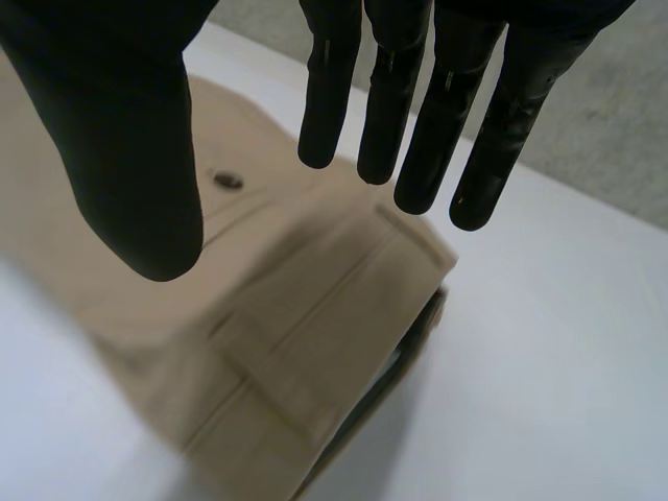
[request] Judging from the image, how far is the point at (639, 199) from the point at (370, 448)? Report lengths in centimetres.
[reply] 61.9 centimetres
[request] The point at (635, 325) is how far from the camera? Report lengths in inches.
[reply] 15.3 inches, roughly.
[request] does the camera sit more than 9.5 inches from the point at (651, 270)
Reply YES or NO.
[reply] YES.
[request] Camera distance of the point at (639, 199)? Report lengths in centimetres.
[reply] Roughly 62.7 centimetres.
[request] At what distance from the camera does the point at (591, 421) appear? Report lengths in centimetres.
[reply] Approximately 30.3 centimetres.
